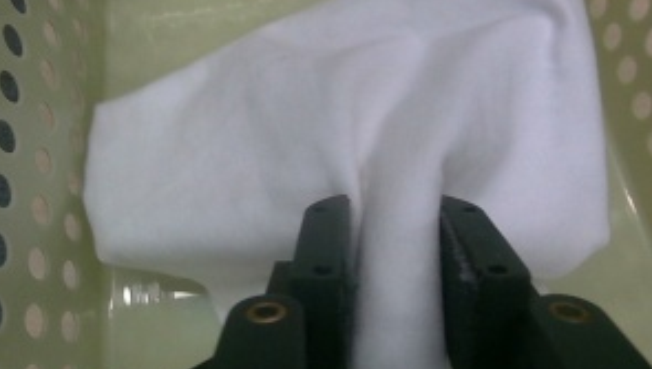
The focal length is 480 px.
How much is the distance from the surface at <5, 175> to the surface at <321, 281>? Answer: 9.5 centimeters.
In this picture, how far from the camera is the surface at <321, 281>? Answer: 7.4 centimeters.
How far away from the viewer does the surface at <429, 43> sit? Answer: 14.4 centimeters.
